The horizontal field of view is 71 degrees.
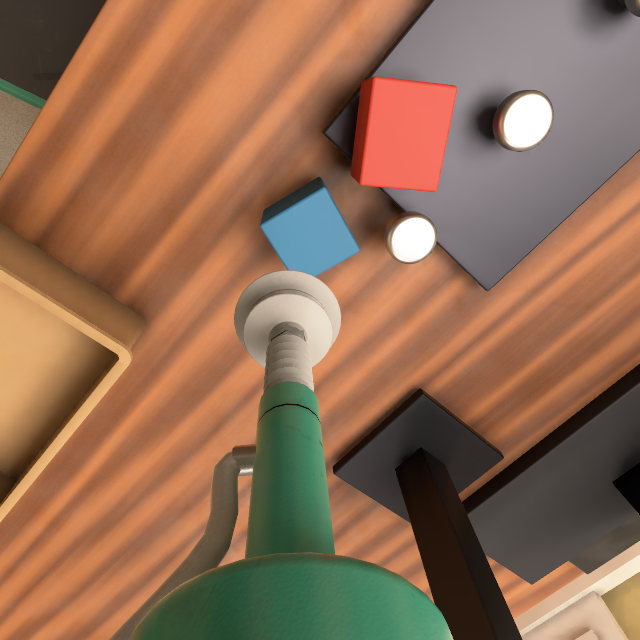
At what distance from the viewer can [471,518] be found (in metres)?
0.47

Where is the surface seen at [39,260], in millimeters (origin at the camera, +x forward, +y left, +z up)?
(327, 203, 43)

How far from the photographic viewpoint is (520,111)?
0.28 meters

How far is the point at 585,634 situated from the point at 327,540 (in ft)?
7.47

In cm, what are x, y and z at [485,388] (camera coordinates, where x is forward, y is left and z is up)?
(42.1, -15.5, -6.4)

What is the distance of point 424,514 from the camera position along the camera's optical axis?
372 mm

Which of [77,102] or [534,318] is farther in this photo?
[534,318]

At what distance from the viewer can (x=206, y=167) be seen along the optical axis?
323 mm

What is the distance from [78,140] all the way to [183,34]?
0.10 metres

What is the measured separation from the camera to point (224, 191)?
13.04 inches

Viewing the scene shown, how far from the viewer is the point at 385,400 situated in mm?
420

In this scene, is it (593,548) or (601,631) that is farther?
(601,631)

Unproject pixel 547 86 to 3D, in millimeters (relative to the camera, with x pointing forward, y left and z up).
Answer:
(302, -152, 156)

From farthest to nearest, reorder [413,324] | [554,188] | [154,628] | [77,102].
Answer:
[413,324] > [554,188] > [77,102] > [154,628]

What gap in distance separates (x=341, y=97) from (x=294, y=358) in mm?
232

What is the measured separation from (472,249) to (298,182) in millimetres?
142

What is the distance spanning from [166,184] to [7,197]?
0.11 meters

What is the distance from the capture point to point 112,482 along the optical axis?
17.31 inches

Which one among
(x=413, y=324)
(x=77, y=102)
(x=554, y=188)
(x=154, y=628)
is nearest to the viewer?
(x=154, y=628)

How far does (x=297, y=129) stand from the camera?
0.32 m

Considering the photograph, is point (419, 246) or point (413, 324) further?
point (413, 324)

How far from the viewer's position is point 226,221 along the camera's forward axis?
0.34m

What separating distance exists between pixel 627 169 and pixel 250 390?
1.154 ft
